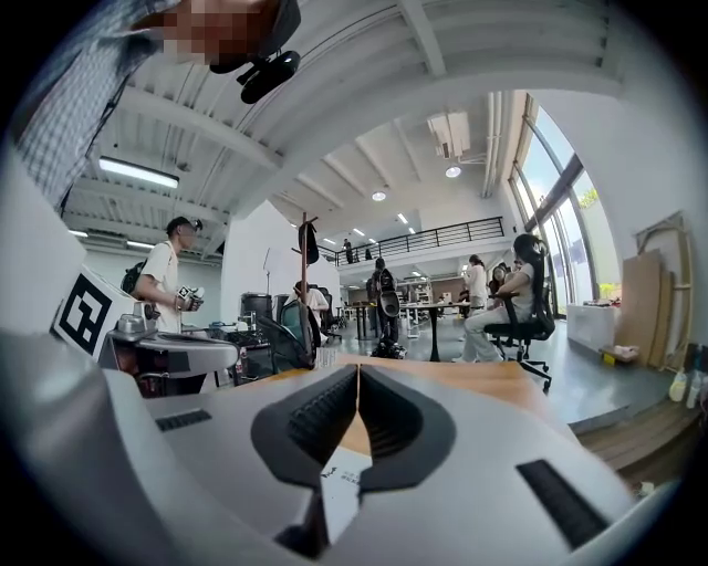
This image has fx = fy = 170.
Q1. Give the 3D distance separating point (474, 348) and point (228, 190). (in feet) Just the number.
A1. 13.0

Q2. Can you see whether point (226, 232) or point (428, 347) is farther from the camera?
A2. point (226, 232)

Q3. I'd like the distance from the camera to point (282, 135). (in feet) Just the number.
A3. 4.6

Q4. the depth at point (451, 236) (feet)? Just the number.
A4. 17.9

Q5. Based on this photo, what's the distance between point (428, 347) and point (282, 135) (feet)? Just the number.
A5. 11.5

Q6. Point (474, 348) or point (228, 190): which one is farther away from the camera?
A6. point (228, 190)

